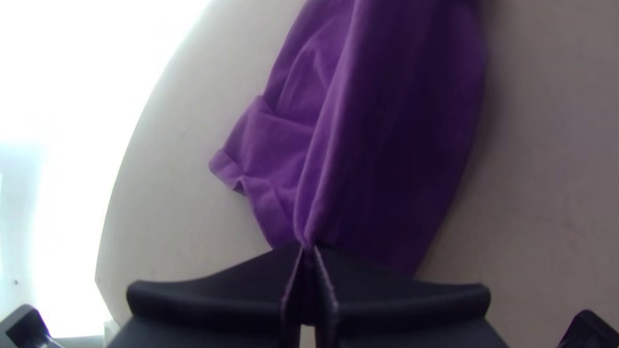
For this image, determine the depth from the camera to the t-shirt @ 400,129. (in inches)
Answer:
6.3
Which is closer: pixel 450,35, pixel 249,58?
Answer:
pixel 450,35
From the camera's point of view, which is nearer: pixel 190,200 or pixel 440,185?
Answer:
pixel 440,185
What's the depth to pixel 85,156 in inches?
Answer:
14.9
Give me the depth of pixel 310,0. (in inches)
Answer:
8.8
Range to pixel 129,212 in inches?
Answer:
12.2
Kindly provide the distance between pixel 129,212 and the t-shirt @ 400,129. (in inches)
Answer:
14.4
